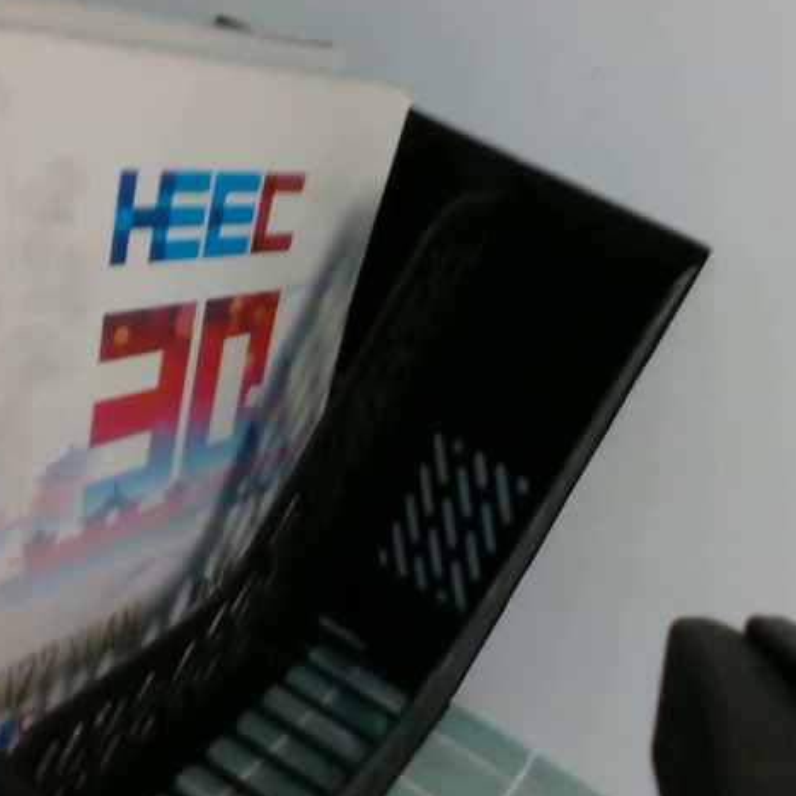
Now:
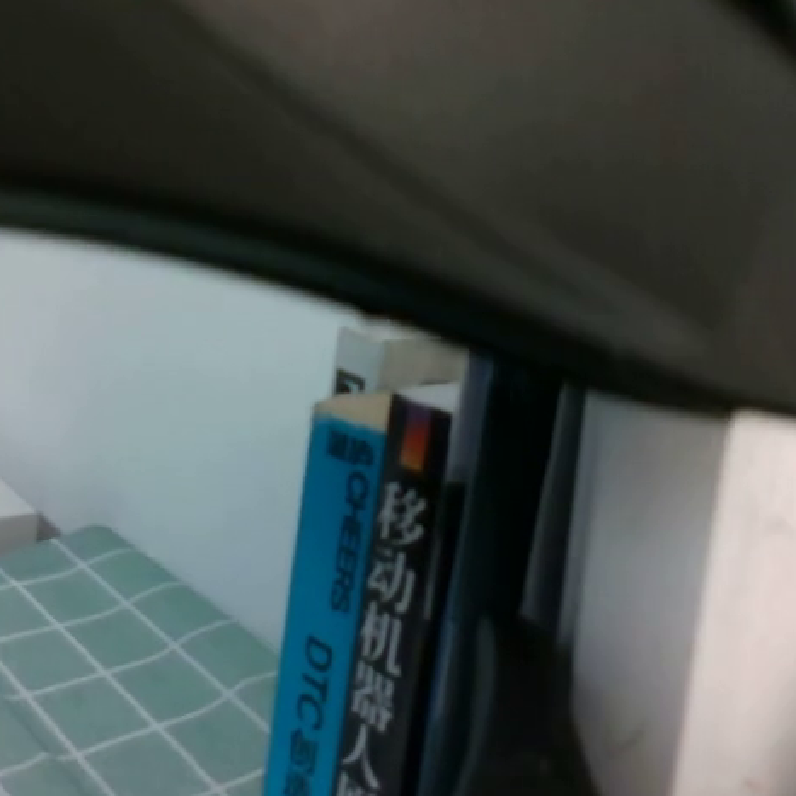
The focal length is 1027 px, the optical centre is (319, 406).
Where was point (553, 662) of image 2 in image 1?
on the gripper
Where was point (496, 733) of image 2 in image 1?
on the gripper
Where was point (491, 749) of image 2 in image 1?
on the gripper
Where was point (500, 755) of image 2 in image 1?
on the gripper
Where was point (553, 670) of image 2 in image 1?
on the gripper
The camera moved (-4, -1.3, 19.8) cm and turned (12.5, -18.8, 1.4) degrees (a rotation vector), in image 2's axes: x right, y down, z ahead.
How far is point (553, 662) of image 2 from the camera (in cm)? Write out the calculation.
In image 1: it moves with the camera, so can't triangulate
Depth by eye ≈ 10.0 cm
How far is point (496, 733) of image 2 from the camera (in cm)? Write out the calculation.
In image 1: it moves with the camera, so can't triangulate
Depth by eye ≈ 8.6 cm
